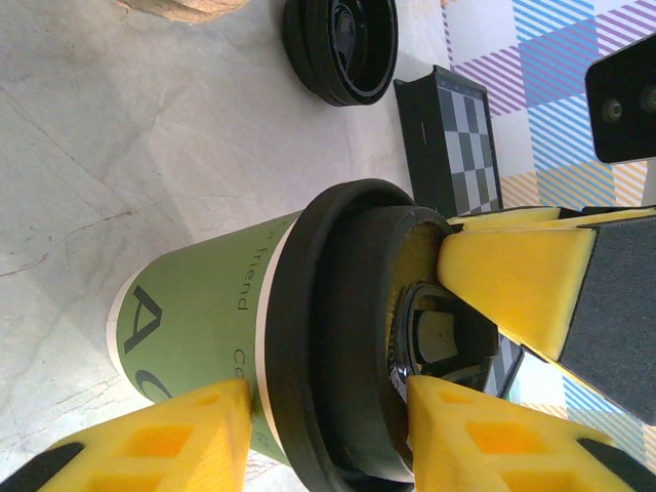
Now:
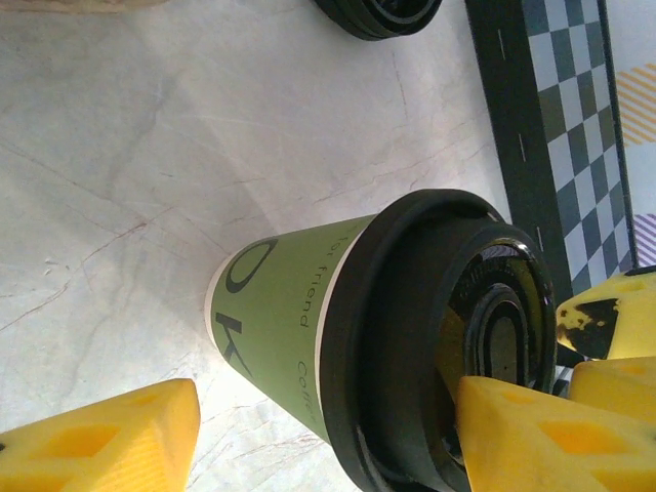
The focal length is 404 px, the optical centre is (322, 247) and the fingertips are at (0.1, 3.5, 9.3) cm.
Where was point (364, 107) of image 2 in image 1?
[321, 158]
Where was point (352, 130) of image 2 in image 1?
[310, 174]
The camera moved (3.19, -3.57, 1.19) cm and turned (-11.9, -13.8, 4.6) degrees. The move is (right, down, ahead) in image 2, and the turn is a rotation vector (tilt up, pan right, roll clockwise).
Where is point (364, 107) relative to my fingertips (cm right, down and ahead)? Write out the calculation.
In image 1: (321, 158)
Lens distortion: small
With the camera's turn undone = (321, 158) rotated by (11.9, 13.8, -4.6) degrees = (412, 56)
Shift in y = 56 - 107 = -51 px
Pixels from centre = 56 - 247 = -191 px
Depth = (focal length * move down - pixels from centre * move ahead) / shift = (404 * (-3.57) - (-191) * 1.19) / (-51) = (-1442.28 - (-227.29)) / (-51) = -1214.99 / (-51) = 23.8 cm
Right of the camera = (x - centre x) * depth / focal length = (364 - 322) * 23.8 / 404 = 2.5 cm
Down from the camera = (y - centre y) * depth / focal length = (107 - 247) * 23.8 / 404 = -8.2 cm
From the fingertips = (right, down, depth) - fingertips = (2.5, -8.2, 23.8) - (0.1, 3.5, 9.3) = (2.4, -11.7, 14.5) cm
Between the fingers? no
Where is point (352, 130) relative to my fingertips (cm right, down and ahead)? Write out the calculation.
In image 1: (310, 174)
Lens distortion: small
With the camera's turn undone = (310, 174) rotated by (11.9, 13.8, -4.6) degrees = (401, 77)
Shift in y = 77 - 130 = -53 px
Pixels from centre = 77 - 247 = -170 px
Depth = (focal length * move down - pixels from centre * move ahead) / shift = (404 * (-3.57) - (-170) * 1.19) / (-53) = (-1442.28 - (-202.3)) / (-53) = -1239.98 / (-53) = 23.4 cm
Right of the camera = (x - centre x) * depth / focal length = (352 - 322) * 23.4 / 404 = 1.7 cm
Down from the camera = (y - centre y) * depth / focal length = (130 - 247) * 23.4 / 404 = -6.8 cm
From the fingertips = (right, down, depth) - fingertips = (1.7, -6.8, 23.4) - (0.1, 3.5, 9.3) = (1.6, -10.3, 14.1) cm
Between the fingers? no
